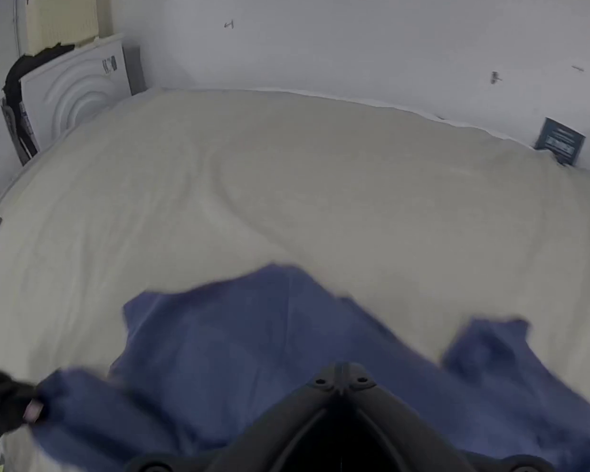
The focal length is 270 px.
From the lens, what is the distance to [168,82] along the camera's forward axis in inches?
45.30

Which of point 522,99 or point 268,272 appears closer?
point 268,272

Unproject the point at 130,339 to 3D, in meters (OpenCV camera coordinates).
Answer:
(-0.172, 0.100, 0.234)

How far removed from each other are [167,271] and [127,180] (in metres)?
0.269

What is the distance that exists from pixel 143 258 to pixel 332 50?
0.840 m

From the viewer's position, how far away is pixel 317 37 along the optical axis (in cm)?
75.4

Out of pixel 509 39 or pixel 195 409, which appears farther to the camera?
pixel 509 39

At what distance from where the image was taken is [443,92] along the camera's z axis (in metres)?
0.683

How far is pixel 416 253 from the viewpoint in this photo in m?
0.291

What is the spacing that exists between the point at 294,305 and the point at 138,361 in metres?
0.166

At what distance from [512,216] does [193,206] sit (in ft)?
1.609

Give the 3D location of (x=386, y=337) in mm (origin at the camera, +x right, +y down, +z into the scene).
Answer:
(82, 93, 224)

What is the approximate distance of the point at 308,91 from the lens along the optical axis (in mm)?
821

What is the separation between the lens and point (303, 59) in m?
0.827

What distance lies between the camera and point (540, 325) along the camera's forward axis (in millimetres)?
203

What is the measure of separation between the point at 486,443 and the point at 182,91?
3.953 feet

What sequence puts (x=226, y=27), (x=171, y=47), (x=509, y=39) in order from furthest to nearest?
1. (x=171, y=47)
2. (x=226, y=27)
3. (x=509, y=39)

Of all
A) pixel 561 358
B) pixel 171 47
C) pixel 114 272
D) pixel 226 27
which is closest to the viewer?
pixel 561 358

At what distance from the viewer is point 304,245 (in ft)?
1.014

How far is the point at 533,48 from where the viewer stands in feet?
1.438

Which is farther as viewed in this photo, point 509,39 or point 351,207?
point 509,39

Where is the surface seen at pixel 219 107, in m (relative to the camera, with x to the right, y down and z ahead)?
(-0.223, -0.359, 0.696)

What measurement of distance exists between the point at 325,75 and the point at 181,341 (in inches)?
35.86
